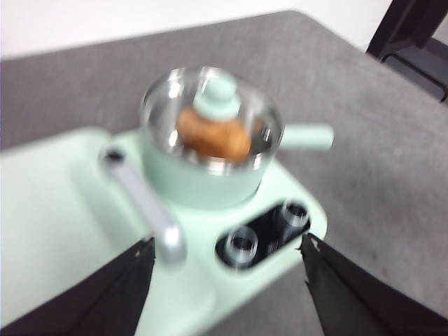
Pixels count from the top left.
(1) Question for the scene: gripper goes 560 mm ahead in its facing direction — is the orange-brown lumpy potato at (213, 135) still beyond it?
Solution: no
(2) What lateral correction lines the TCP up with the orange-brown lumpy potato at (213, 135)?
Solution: 0.019 m left
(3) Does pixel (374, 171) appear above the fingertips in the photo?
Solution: yes
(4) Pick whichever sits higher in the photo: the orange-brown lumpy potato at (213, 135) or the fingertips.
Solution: the orange-brown lumpy potato at (213, 135)
